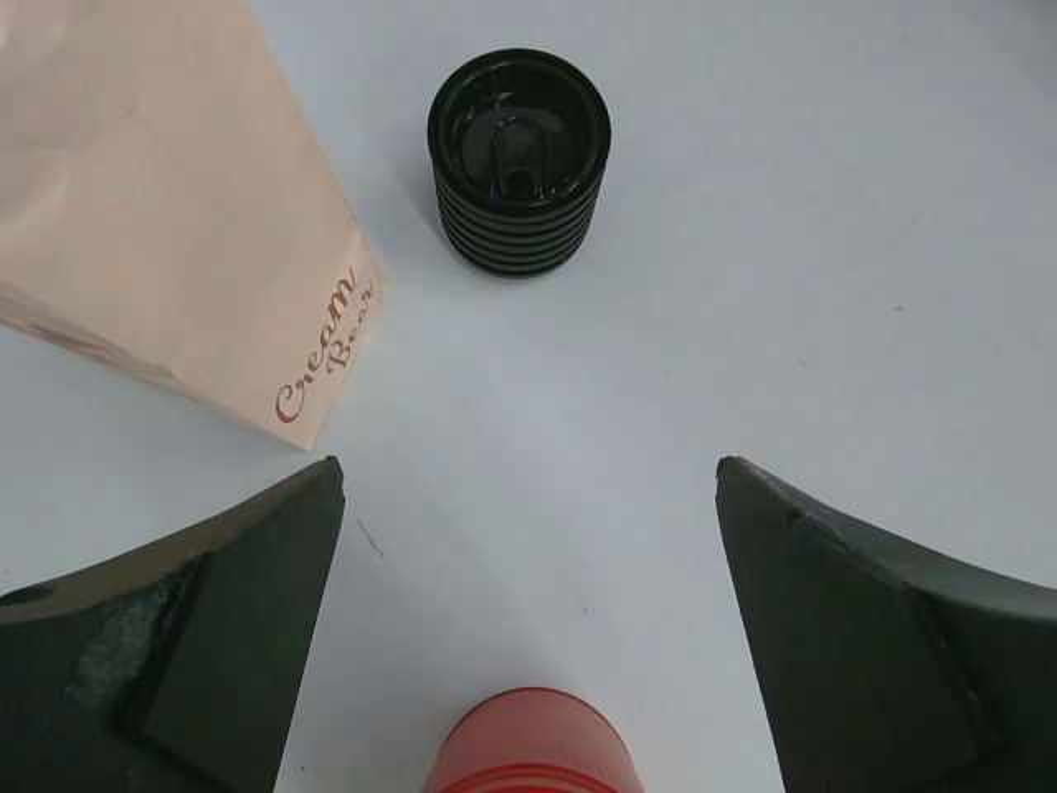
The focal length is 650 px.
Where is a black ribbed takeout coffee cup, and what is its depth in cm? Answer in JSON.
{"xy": [519, 123], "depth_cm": 33.3}
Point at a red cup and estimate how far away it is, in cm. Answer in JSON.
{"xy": [530, 739], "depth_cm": 23.6}
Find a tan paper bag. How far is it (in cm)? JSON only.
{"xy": [182, 240], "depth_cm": 20.8}
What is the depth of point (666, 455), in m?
0.365
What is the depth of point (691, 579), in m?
0.349
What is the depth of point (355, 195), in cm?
40.4
